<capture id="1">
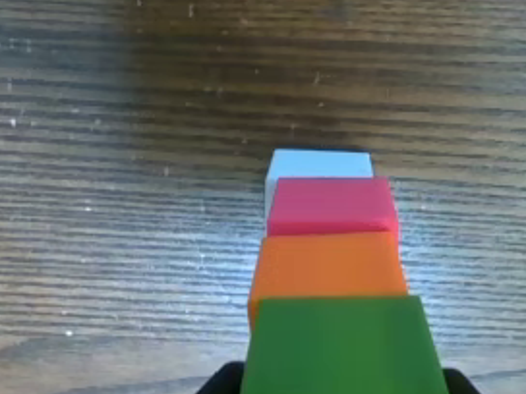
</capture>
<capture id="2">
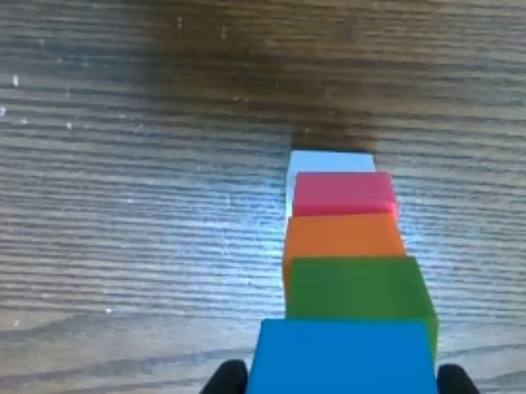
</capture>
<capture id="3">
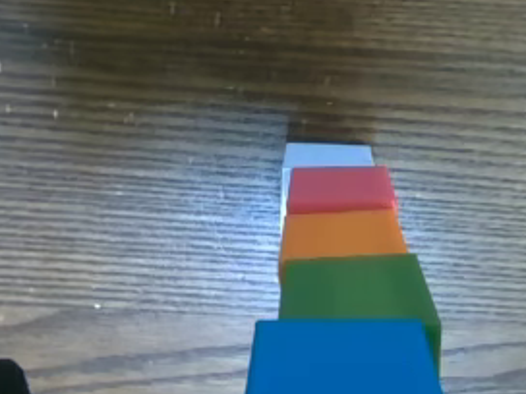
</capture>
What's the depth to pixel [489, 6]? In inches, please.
7
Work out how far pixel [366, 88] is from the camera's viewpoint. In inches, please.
7
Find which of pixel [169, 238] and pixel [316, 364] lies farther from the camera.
pixel [169, 238]
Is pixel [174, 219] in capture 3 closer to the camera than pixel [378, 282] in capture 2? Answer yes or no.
no
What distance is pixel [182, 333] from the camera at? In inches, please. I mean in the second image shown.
9
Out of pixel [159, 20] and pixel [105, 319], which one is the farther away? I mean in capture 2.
pixel [105, 319]
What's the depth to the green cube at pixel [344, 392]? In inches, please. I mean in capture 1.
3
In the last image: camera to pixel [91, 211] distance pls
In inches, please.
8
